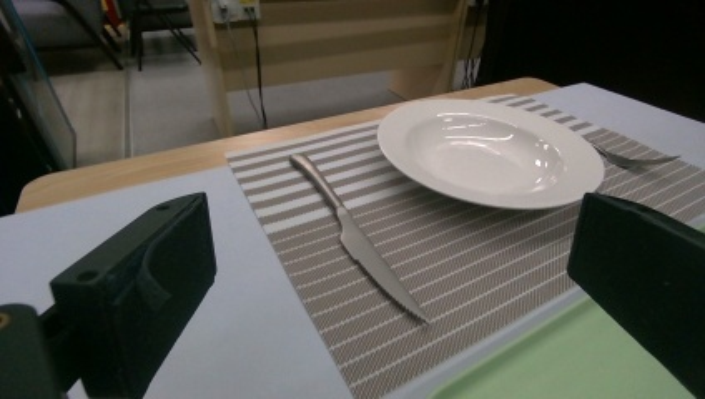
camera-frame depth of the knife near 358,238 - 29 centimeters
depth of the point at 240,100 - 231 centimeters
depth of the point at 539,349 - 22 centimeters
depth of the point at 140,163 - 41 centimeters
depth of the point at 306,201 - 33 centimeters
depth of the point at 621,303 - 8 centimeters
